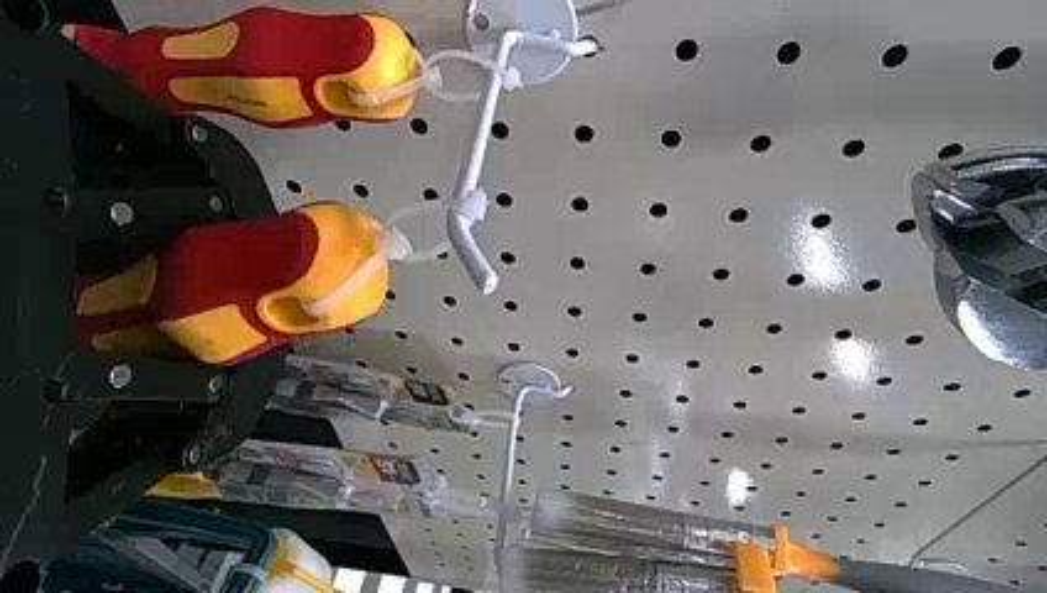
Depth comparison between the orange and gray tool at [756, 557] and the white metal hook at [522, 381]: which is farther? the white metal hook
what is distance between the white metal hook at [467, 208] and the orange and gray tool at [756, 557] roughly 16.9cm
